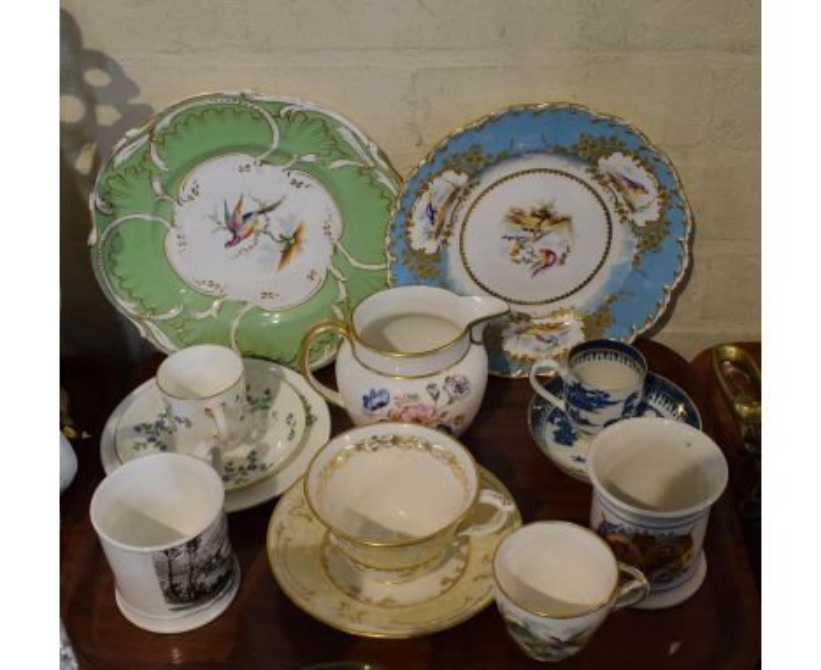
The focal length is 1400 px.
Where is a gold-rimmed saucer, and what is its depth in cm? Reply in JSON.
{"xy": [360, 602], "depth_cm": 83.8}
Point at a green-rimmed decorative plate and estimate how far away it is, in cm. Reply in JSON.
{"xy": [241, 223], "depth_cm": 96.7}
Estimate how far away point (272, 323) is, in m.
0.992
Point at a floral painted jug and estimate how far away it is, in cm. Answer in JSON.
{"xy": [411, 358], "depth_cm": 88.4}
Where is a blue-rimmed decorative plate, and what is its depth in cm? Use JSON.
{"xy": [546, 227], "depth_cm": 96.1}
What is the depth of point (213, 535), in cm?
82.1
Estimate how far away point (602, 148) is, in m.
0.930
